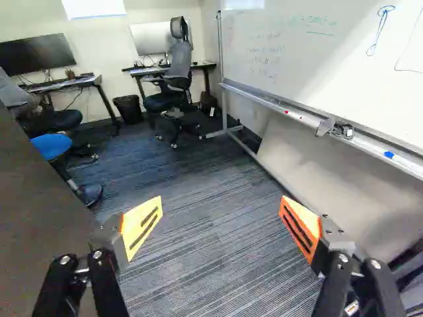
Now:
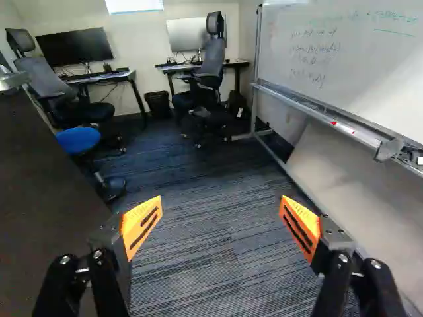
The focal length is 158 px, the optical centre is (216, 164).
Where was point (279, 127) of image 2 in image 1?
[248, 122]
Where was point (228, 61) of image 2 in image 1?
[196, 63]
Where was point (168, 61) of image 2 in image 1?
[136, 65]
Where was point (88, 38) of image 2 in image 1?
[46, 45]
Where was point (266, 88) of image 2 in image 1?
[231, 86]
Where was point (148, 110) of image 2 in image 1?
[118, 115]
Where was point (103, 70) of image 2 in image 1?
[65, 76]
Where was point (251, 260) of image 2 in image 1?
[232, 240]
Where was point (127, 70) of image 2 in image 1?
[92, 75]
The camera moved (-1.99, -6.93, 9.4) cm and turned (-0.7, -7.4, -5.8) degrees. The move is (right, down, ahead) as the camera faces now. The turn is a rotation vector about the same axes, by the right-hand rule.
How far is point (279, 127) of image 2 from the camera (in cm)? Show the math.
Match in image 1: (248, 122)
Lens distortion: small
Corrected for the turn = (248, 122) rotated by (0.7, 7.4, 5.8) degrees = (274, 123)
Disparity in x = 274 - 279 = -5 px, too small to triangulate
Estimated depth ≈ 185.4 cm
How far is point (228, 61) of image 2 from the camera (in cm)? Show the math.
Match in image 1: (196, 63)
Lens distortion: small
Corrected for the turn = (196, 63) rotated by (0.7, 7.4, 5.8) degrees = (227, 60)
Disparity in x = 227 - 228 = -1 px, too small to triangulate
Estimated depth ≈ 244.2 cm
